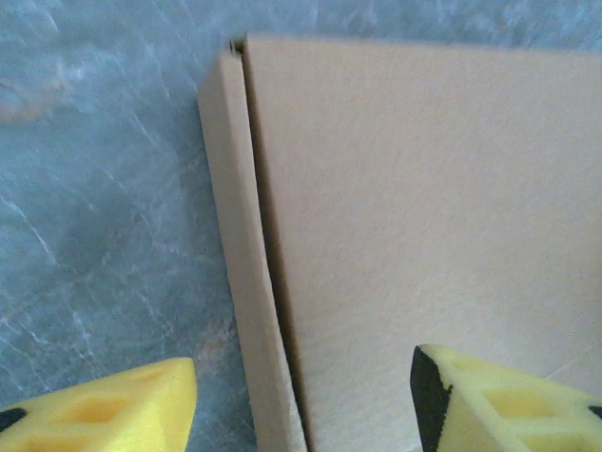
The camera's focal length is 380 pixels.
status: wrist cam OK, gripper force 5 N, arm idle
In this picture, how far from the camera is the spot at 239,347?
Close to 143 millimeters.
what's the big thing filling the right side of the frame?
a tan cardboard box
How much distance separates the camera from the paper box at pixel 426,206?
Roughly 128 millimeters from the viewpoint.
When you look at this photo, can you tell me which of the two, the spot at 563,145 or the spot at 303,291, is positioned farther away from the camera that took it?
The spot at 563,145 is further.
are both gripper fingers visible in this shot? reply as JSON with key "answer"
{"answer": "yes"}
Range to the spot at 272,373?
Around 109 millimeters.
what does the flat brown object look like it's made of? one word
cardboard
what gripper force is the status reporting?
The reported gripper force is 5 N.
